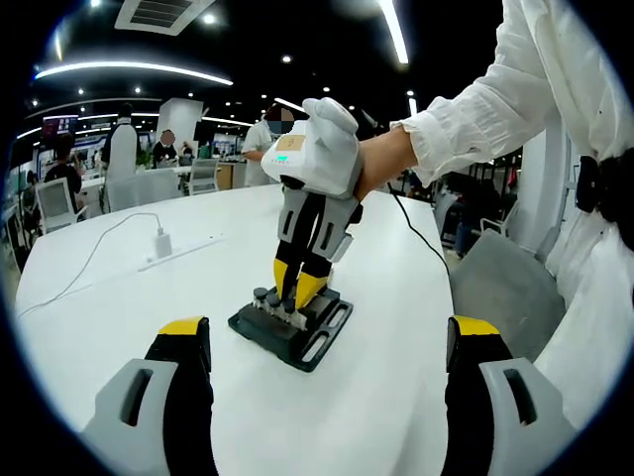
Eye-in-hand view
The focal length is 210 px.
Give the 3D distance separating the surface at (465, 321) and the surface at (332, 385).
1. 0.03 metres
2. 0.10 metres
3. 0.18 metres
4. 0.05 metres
3.
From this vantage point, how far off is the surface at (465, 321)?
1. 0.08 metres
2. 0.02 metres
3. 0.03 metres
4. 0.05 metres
1.
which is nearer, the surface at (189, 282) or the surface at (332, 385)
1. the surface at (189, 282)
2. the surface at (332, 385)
2.
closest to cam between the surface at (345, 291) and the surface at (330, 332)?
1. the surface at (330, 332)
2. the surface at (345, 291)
1.
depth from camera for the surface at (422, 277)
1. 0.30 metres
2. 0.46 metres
2.
